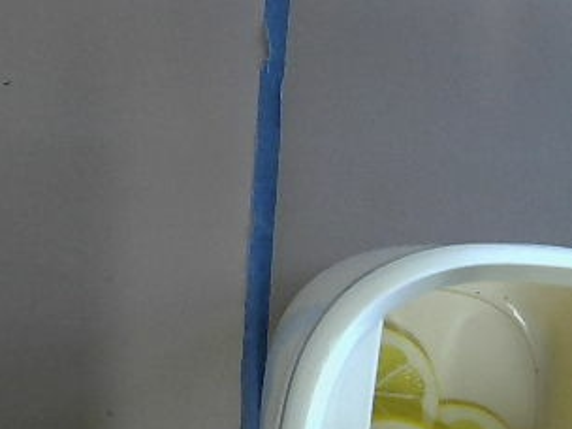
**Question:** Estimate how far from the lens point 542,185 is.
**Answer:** The distance between the lens and point 542,185 is 37.5 cm.

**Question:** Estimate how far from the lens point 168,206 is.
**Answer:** The distance between the lens and point 168,206 is 36.1 cm.

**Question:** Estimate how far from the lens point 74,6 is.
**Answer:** The distance between the lens and point 74,6 is 35.7 cm.

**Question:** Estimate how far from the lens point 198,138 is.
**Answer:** The distance between the lens and point 198,138 is 36.2 cm.

